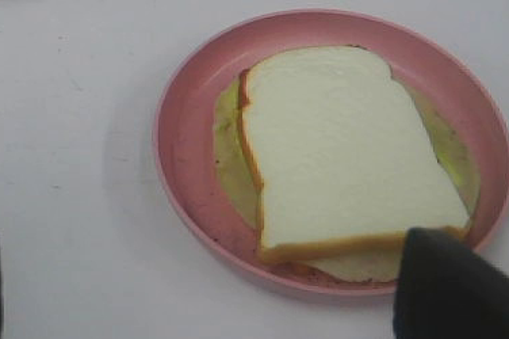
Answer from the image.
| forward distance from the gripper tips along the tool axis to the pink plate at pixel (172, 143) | 0.285 meters. |
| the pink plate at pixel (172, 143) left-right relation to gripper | Left. |
